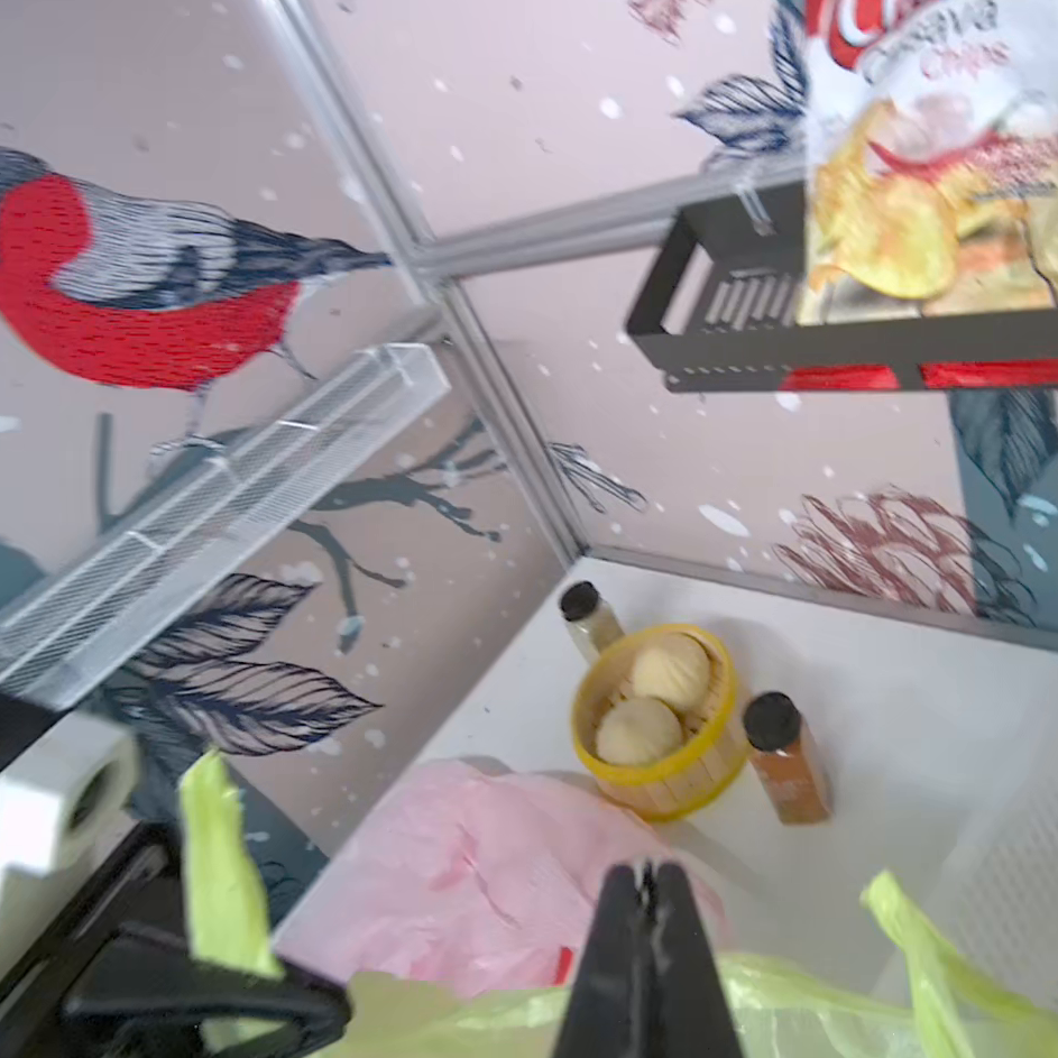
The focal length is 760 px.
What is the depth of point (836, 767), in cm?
64.0
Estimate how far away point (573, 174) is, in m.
0.69
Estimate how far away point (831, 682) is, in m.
0.71
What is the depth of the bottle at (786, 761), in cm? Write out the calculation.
Actual size ≈ 10.9 cm
Opposite edges: (760, 696), (811, 823)
Size in the image = √((811 − 760)² + (823 − 696)²) = 137 px
Depth = focal length × actual size ÷ size in the image = 760 × 10.9 ÷ 137 = 60.5 cm
